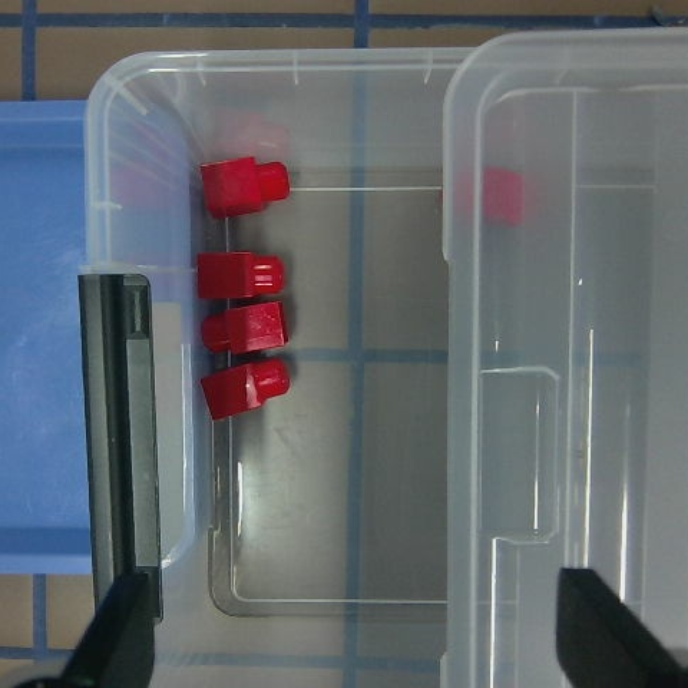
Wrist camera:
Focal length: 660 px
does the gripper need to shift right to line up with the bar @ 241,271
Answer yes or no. No.
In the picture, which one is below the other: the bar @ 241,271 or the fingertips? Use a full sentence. The fingertips appear below the bar @ 241,271 in the picture.
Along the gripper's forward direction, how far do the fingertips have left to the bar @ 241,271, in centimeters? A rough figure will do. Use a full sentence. Looking down the gripper's axis, the fingertips are behind the bar @ 241,271 by 29 cm.
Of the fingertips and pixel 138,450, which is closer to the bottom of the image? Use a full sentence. The fingertips are closer to the bottom edge than pixel 138,450.
